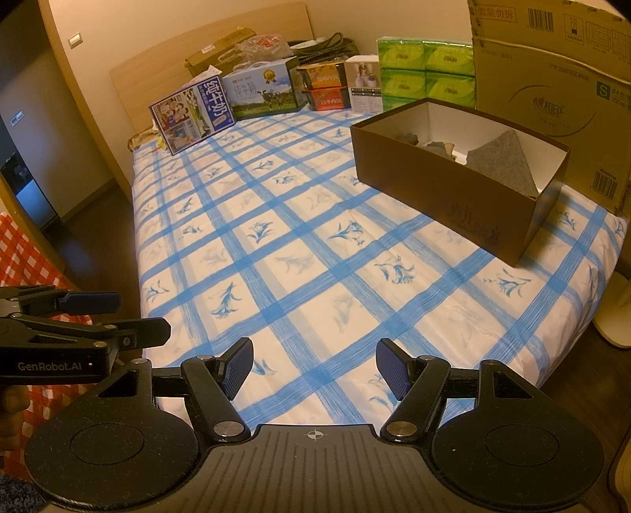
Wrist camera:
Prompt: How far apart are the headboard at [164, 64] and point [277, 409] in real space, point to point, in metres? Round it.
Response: 1.87

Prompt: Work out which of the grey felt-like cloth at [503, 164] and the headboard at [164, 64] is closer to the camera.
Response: grey felt-like cloth

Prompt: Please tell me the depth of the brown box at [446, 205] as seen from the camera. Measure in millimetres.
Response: 409

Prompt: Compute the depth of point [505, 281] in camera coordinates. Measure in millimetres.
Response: 344

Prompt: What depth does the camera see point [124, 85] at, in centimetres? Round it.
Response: 121

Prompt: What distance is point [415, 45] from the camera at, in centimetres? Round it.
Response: 54

